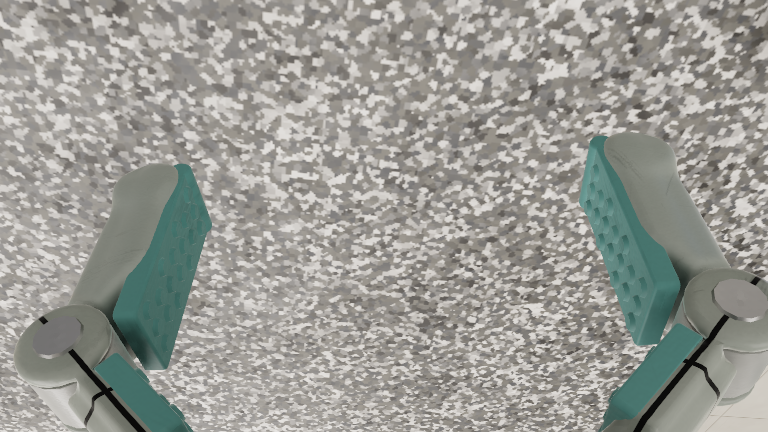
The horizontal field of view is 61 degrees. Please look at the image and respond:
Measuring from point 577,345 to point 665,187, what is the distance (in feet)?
1.38

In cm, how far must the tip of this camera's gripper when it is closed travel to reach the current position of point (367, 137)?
23.5

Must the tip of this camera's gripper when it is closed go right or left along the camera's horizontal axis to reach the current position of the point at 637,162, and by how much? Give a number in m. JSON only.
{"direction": "right", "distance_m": 0.040}

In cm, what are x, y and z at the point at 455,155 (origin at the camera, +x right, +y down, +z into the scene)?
(4.0, -3.4, 36.2)

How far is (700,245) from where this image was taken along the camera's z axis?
0.305 ft

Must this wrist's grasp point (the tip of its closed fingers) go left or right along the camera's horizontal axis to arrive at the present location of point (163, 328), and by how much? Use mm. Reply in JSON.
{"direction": "left", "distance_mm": 35}

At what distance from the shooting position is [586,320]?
47.2cm

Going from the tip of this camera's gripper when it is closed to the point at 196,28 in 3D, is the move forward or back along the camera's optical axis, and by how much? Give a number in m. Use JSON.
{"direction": "forward", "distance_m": 0.186}

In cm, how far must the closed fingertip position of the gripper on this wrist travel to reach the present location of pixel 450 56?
21.2

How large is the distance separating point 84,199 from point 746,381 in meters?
0.37

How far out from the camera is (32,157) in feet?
1.18

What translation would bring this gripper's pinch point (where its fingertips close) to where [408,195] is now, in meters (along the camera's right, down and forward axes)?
(0.013, -0.005, 0.263)

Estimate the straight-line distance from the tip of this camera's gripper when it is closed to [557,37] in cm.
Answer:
22.2

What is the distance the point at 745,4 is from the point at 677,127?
2.80 inches

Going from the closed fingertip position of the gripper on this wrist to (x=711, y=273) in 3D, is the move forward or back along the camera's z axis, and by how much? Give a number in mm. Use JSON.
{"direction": "back", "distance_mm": 32}

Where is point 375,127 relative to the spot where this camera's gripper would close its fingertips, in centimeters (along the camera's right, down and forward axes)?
(-0.6, -4.1, 22.8)

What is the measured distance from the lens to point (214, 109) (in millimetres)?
338

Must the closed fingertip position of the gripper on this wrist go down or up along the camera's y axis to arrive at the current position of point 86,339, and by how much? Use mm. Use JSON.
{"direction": "down", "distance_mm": 24}

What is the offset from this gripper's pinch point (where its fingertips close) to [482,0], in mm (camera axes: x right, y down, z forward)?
(44, -92, 177)

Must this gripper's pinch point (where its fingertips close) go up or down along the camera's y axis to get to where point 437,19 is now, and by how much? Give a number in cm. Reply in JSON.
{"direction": "up", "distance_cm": 8.5}
